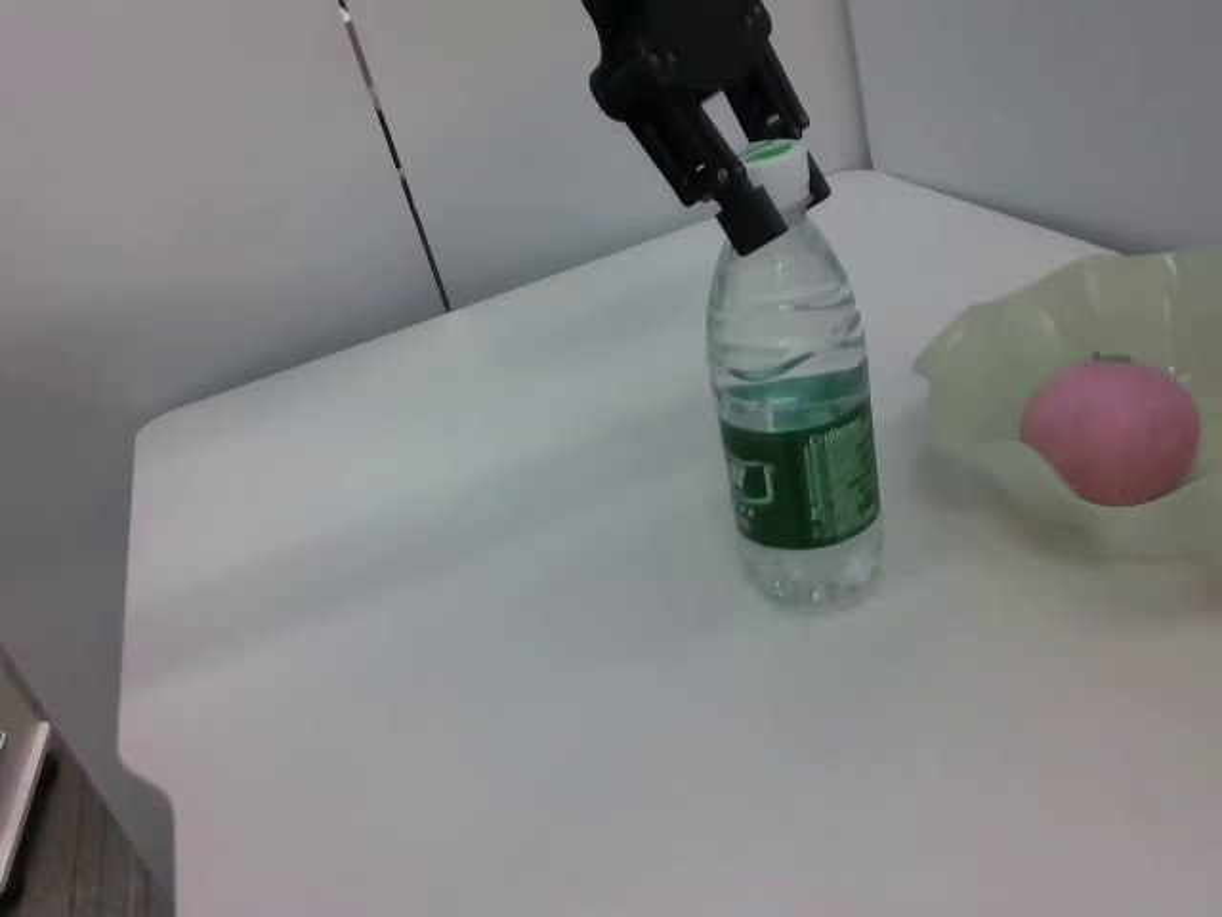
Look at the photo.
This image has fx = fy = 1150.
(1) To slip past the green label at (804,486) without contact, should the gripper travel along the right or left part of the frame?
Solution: left
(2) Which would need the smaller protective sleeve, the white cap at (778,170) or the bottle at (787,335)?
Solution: the white cap
